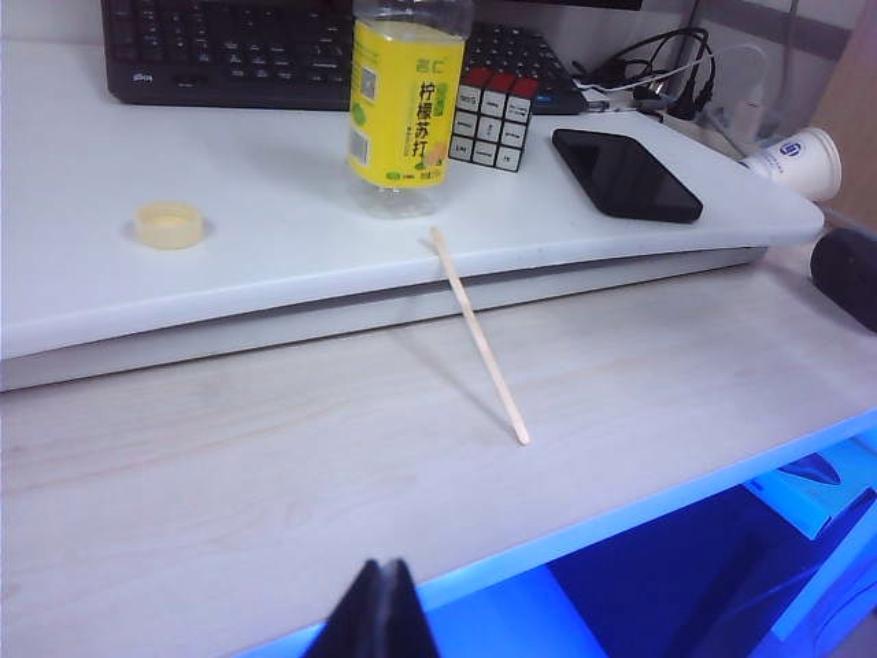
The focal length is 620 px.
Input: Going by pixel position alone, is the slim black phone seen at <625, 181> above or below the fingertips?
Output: In the 2D image, the slim black phone seen at <625, 181> is above the fingertips.
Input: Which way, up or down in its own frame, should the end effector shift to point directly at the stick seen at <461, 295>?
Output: In the gripper's own frame, the vertical direction toward the stick seen at <461, 295> is down.
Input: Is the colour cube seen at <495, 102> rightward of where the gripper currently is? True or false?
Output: True
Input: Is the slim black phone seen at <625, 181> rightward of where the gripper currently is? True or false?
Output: True
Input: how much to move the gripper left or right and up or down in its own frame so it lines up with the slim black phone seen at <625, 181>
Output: Shift 0.139 m to the right and 0.052 m down.
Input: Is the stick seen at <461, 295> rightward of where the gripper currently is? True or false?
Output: True
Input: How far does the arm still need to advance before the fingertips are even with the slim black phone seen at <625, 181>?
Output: Approx. 0.408 m.
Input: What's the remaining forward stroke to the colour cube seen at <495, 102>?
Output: Still 0.421 m.
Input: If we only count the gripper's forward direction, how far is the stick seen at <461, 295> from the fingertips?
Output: Approximately 0.267 m.
